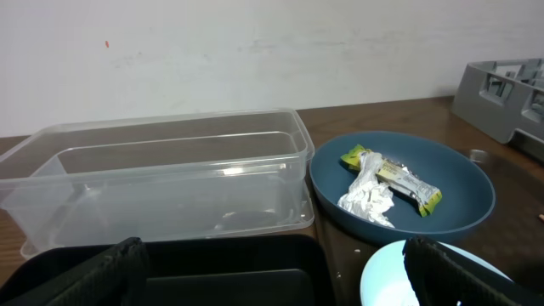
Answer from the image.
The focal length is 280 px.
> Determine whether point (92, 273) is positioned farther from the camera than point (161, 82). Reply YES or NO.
NO
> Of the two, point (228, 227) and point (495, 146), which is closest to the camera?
point (228, 227)
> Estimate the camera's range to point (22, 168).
29.7 centimetres
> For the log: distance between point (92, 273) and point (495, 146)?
57.2 centimetres
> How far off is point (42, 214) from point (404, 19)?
67.1 centimetres
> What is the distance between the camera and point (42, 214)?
27.2 centimetres
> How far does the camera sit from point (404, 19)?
56.5 centimetres
